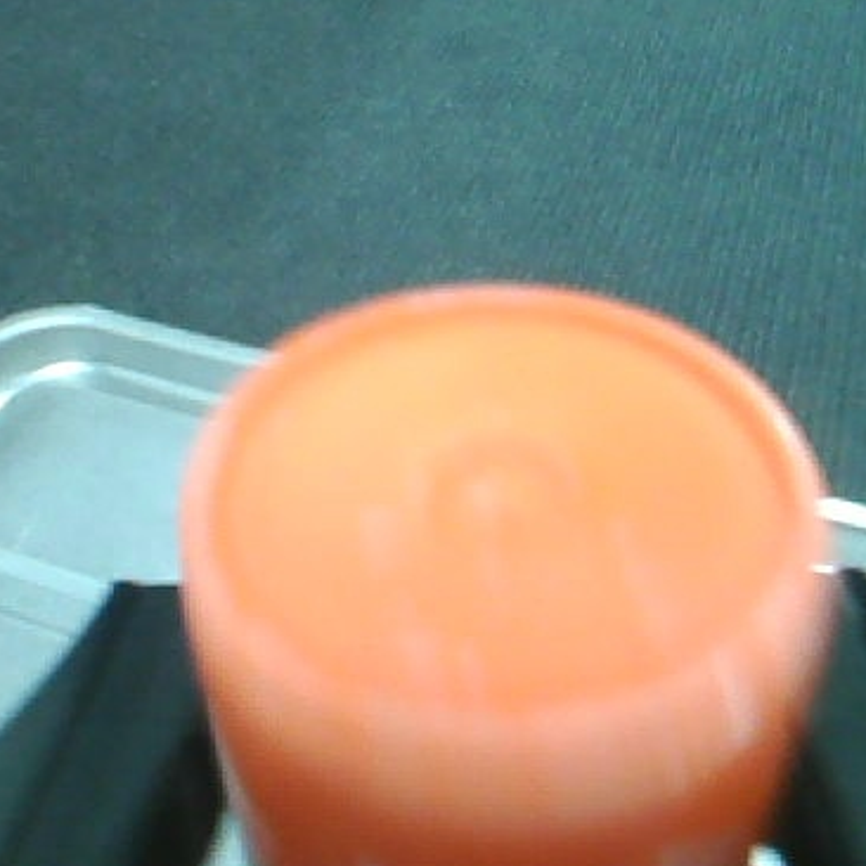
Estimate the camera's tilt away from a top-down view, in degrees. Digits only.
43
